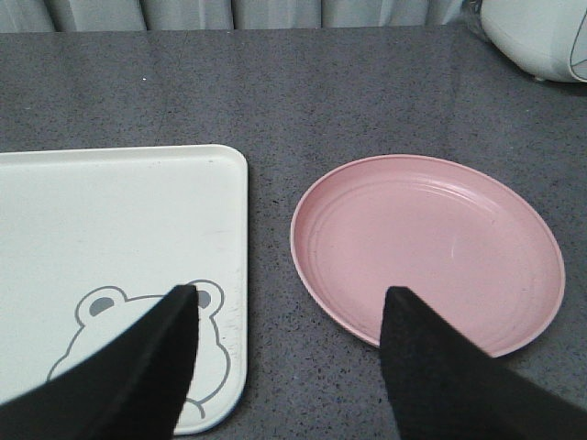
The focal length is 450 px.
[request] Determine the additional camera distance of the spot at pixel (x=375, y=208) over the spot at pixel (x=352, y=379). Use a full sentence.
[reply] The difference in camera distance, the spot at pixel (x=375, y=208) minus the spot at pixel (x=352, y=379), is 9.8cm.
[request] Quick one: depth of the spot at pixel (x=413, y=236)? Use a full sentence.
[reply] The camera is separated from the spot at pixel (x=413, y=236) by 37.5cm.
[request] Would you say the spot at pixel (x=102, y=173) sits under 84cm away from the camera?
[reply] Yep
